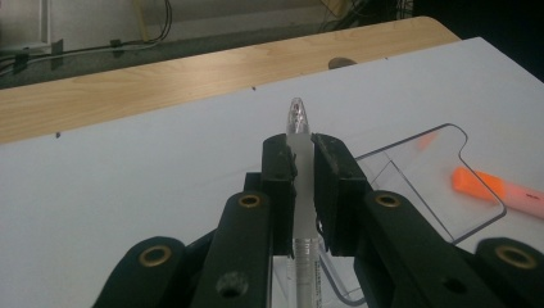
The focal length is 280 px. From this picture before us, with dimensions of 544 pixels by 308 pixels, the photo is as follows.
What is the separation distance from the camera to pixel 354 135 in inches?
11.89

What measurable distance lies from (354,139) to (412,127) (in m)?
0.077

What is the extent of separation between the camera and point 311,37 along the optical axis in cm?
43.2

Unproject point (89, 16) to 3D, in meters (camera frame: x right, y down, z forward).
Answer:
(-0.994, -0.751, 1.501)

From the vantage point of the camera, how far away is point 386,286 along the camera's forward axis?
0.211ft

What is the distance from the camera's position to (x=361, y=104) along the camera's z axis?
0.330m

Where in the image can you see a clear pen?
(298,126)

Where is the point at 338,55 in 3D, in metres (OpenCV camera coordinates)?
(0.098, -0.146, 0.412)

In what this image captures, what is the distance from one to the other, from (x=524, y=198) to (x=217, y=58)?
1.233ft

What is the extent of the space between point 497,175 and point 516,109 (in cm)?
12.9

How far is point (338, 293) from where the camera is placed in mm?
208

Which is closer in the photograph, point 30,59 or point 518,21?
point 518,21

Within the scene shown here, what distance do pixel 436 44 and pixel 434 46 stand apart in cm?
5.1

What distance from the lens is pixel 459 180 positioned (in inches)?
10.59

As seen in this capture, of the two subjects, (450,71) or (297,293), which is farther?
(450,71)

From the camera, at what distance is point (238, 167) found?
26.4cm

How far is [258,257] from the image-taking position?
0.183 ft

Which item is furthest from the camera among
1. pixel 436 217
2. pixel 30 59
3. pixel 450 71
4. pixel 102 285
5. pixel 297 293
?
pixel 30 59
